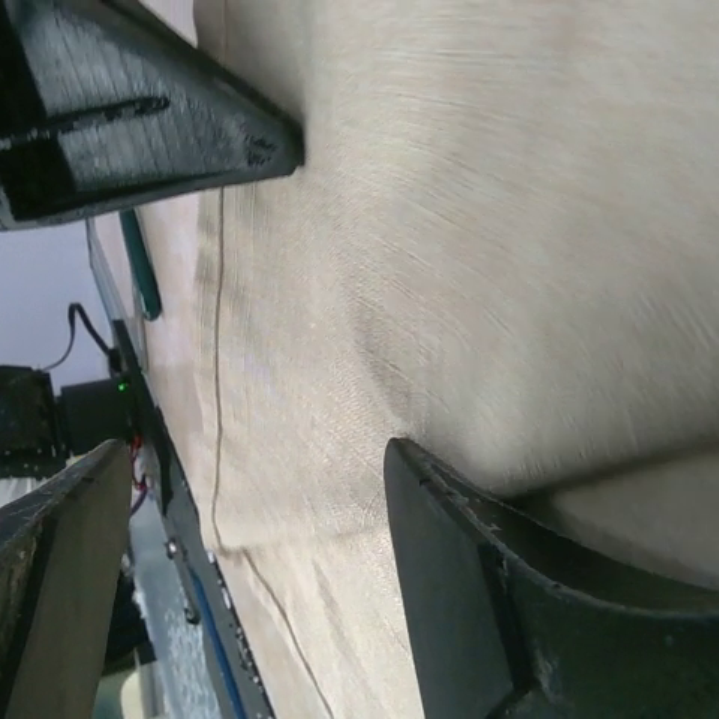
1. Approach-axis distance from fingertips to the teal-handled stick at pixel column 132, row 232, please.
The along-axis distance from the fingertips to the teal-handled stick at pixel column 132, row 232 works out to 264 mm.
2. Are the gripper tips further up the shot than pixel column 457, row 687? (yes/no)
Yes.
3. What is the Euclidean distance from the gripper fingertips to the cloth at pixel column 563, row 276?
The separation between the fingertips and the cloth at pixel column 563, row 276 measures 78 mm.
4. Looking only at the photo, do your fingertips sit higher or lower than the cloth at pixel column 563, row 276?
In the photo, the fingertips appear lower than the cloth at pixel column 563, row 276.
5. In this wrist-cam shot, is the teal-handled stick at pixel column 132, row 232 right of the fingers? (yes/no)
No.
